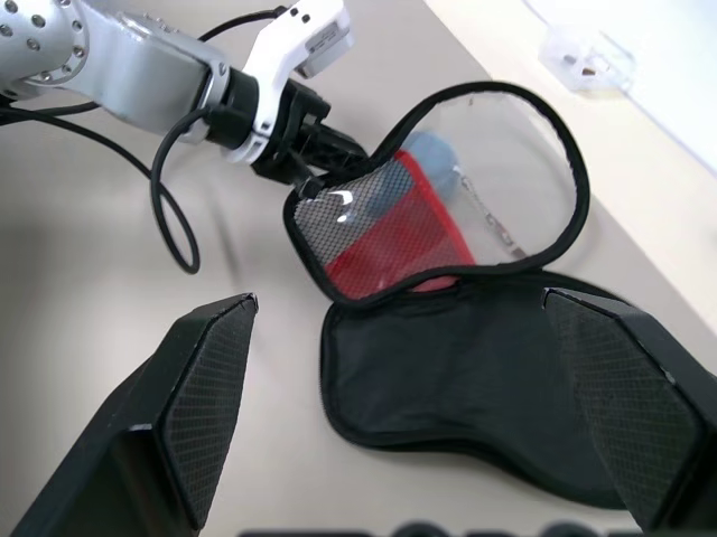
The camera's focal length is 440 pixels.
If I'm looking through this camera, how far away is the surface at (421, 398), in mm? I'd say 292 mm.
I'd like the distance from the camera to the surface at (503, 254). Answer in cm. Looks like 38.7 cm.
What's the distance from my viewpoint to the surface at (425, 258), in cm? It's roughly 33.3 cm from the lens.
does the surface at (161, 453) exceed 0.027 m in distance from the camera yep
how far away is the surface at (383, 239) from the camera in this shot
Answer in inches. Around 13.0 in.
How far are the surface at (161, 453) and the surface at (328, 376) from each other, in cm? Estimated: 23.9 cm.
